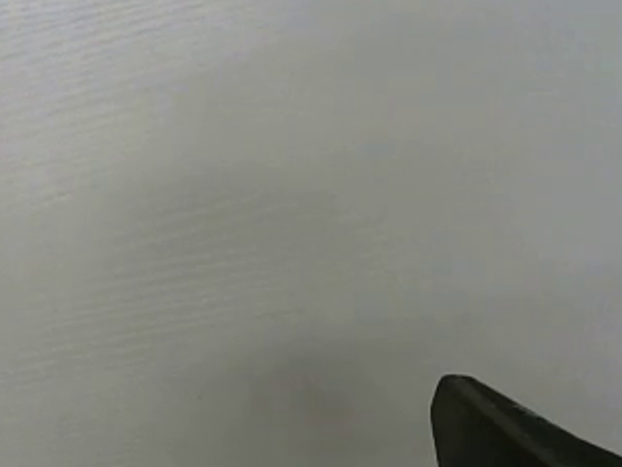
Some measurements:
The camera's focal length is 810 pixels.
The real-world distance between the surface at (557, 149) and the surface at (460, 367) is approximately 9.8 cm.
The segment joining the surface at (244, 245) and the surface at (581, 66) has a length of 15.2 cm.
The depth of the surface at (460, 367) is 34.9 cm.
The distance between the lens and the surface at (48, 101) is 31.4 cm.
Taking depth into account, the surface at (522, 198) and the surface at (48, 101) are 19.5 cm apart.
The range from the camera to the surface at (581, 66) is 34.0 cm.
The estimated depth of the surface at (318, 293) from the camera is 33.7 cm.
